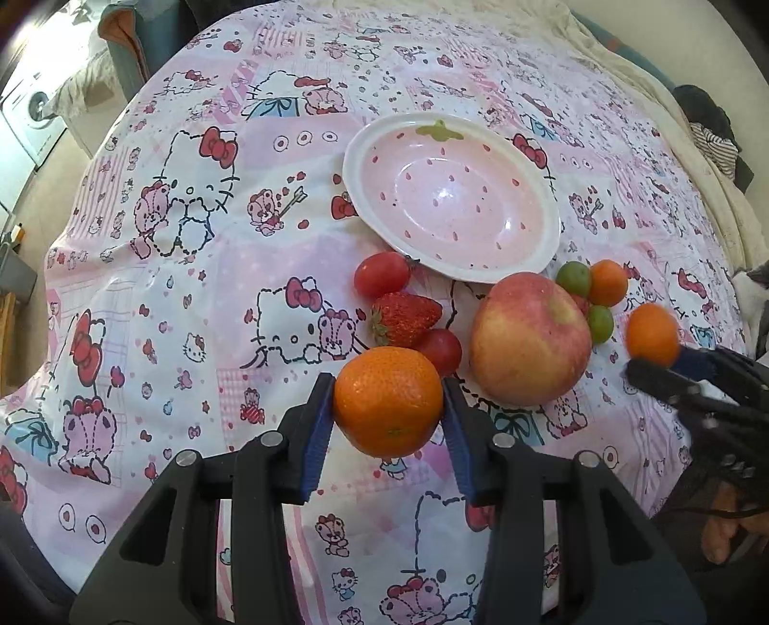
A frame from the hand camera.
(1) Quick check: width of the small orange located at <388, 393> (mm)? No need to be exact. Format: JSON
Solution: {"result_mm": 38}
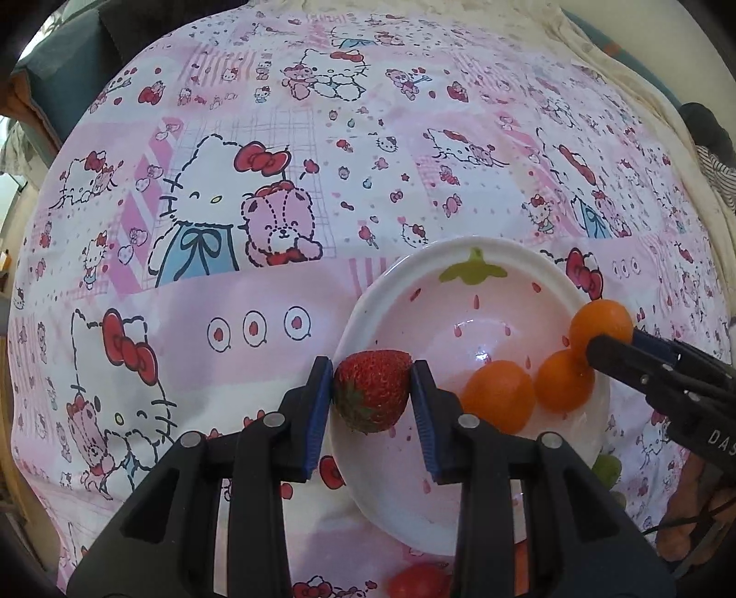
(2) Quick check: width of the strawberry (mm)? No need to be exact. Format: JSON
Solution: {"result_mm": 30}
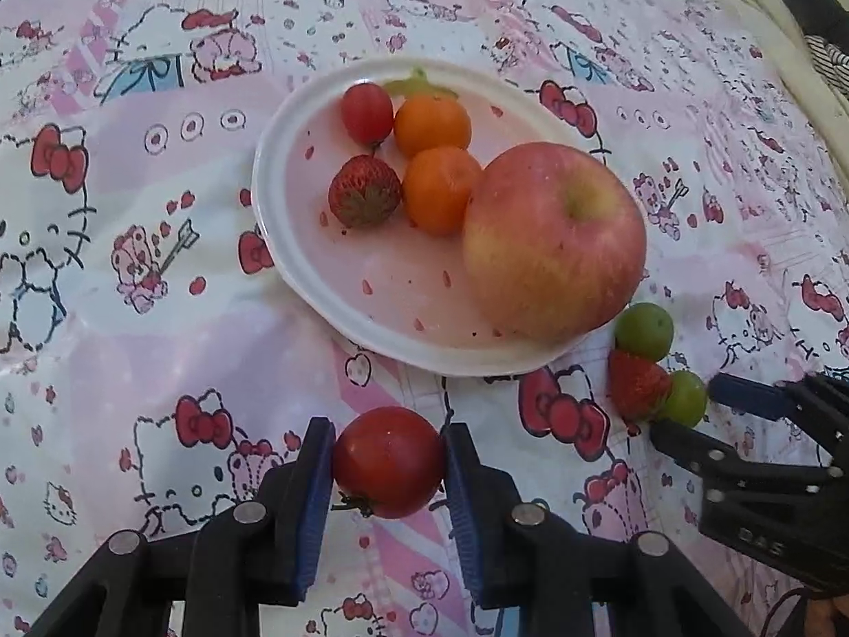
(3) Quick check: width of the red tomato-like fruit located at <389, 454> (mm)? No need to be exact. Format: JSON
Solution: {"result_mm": 30}
